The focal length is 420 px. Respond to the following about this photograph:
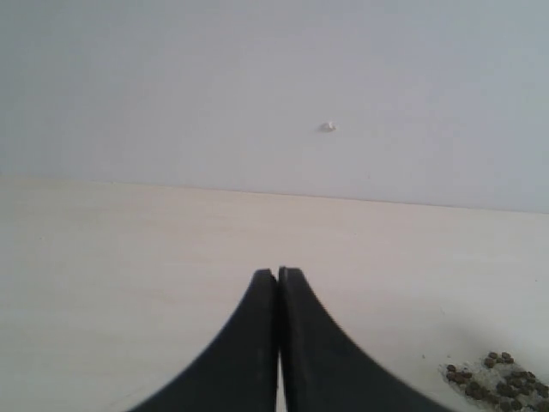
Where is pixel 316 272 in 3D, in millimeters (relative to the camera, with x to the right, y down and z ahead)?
(52, 101, 497)

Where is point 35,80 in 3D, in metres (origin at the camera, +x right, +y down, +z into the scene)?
(-0.341, -0.153, 0.613)

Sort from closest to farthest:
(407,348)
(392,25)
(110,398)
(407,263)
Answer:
(110,398) → (407,348) → (407,263) → (392,25)

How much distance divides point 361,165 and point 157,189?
0.330 m

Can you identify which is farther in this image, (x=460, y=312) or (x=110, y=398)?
(x=460, y=312)

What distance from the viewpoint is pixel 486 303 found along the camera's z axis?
0.472m

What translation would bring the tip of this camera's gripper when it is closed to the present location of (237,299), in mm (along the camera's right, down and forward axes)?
(-39, 85, 317)

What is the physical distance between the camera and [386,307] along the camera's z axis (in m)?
0.448

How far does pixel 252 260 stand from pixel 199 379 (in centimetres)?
44.4

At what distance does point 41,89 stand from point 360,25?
0.467m

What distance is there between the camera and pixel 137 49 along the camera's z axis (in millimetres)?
599

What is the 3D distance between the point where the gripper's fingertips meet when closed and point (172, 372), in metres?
0.267

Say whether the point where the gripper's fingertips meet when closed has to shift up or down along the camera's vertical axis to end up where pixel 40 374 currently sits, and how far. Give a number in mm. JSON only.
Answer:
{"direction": "down", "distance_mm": 114}

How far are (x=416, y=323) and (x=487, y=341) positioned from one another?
6.7cm

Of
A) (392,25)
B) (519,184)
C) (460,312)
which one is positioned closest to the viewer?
(460,312)

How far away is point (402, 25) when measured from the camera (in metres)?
0.597

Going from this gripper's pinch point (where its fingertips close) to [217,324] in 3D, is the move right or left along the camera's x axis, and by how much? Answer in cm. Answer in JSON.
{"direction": "left", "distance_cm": 5.4}

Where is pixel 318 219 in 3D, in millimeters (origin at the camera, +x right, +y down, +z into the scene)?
(68, 48, 625)

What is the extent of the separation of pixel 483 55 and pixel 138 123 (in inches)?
20.39

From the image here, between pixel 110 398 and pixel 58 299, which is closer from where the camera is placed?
pixel 110 398

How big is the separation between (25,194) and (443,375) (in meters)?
0.582

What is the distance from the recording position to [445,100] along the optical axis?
64.4 cm

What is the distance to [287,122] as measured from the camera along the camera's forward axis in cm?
65.0

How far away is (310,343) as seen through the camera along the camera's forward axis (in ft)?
0.256

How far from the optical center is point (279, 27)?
23.33 inches

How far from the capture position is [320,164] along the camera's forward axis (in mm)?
681

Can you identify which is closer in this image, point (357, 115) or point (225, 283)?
point (225, 283)
